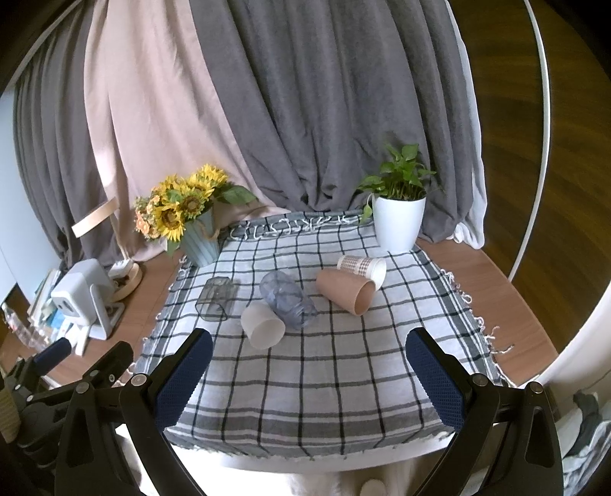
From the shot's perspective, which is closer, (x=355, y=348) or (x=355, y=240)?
(x=355, y=348)

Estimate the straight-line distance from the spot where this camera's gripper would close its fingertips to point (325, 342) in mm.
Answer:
297

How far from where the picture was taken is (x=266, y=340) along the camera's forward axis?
1.309 feet

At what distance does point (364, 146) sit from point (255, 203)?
38.5 centimetres

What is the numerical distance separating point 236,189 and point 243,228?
144 millimetres

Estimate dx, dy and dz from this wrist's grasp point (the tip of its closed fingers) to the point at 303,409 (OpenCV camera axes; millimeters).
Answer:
(-10, 185, 177)

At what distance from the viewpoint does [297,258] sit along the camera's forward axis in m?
0.620

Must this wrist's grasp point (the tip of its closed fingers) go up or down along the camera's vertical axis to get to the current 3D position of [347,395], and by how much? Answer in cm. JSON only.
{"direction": "down", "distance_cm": 16.8}

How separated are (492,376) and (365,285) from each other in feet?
0.997

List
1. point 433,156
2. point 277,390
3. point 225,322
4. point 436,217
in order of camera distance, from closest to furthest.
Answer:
point 277,390 → point 225,322 → point 433,156 → point 436,217

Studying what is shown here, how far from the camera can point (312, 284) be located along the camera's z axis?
1.758ft

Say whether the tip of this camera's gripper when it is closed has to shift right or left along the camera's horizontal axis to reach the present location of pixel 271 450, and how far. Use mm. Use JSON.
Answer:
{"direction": "left", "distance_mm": 57}

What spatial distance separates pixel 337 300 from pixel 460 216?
43.5 centimetres

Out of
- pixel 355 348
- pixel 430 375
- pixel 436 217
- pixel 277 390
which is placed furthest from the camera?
pixel 436 217

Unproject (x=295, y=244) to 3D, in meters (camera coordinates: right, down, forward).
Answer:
(-0.037, -0.051, 0.676)

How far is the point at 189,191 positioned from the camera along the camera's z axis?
0.493 m

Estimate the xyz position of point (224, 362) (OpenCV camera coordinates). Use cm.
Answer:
(-15.5, 18.5, 38.6)

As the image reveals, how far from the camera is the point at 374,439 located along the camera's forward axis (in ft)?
0.832

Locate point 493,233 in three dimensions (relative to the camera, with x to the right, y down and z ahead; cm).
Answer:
(50.5, -8.0, 49.5)

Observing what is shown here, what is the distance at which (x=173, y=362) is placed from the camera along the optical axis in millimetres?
77

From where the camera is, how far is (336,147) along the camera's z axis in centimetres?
55.1

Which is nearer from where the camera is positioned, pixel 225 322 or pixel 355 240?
pixel 225 322

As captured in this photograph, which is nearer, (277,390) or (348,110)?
(277,390)

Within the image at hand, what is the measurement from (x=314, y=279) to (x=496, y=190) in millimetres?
536

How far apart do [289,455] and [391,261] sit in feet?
1.576

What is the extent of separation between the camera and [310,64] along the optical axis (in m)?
0.454

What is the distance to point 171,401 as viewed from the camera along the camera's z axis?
0.066 meters
